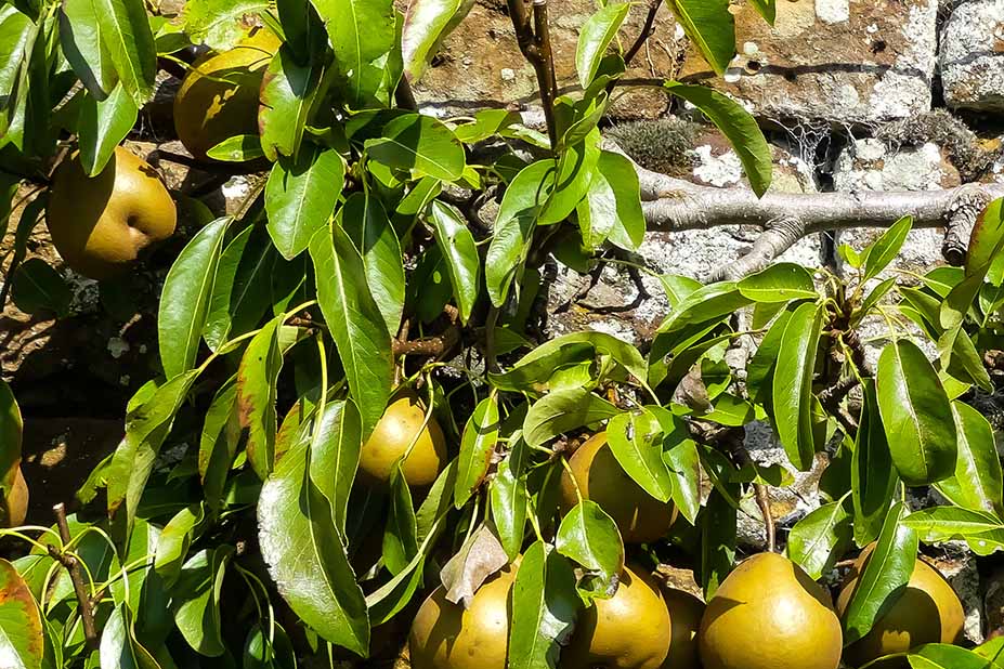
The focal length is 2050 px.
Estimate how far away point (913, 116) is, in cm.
128.6
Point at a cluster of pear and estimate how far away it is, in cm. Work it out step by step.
Position in the image: (672, 622)
Endpoints: (415, 618), (961, 618)
Size in the image = 961 - 415 = 546 px
Real size ~ 27.0 cm
Depth = focal length * real size / size in the image = 2050 * 27.0 / 546 = 101.4 cm
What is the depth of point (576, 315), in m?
1.24
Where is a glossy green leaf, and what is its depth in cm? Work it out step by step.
Position in the image: (352, 320)
Endpoints: (326, 225), (378, 417)
Size in the image = sqrt((378 - 326)**2 + (417 - 225)**2) = 199 px
Real size ~ 9.6 cm
Depth = focal length * real size / size in the image = 2050 * 9.6 / 199 = 98.9 cm
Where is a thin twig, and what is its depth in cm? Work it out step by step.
Position in the image: (76, 574)
Endpoints: (56, 506), (93, 642)
Size in the image = sqrt((93 - 56)**2 + (642 - 506)**2) = 141 px
Real size ~ 6.8 cm
Depth = focal length * real size / size in the image = 2050 * 6.8 / 141 = 98.9 cm
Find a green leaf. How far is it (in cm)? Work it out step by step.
Position in the image: (310, 551)
Endpoints: (278, 460), (359, 655)
Size in the image = sqrt((359 - 278)**2 + (655 - 460)**2) = 211 px
Real size ~ 9.9 cm
Depth = focal length * real size / size in the image = 2050 * 9.9 / 211 = 96.2 cm
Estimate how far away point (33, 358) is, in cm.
122.1
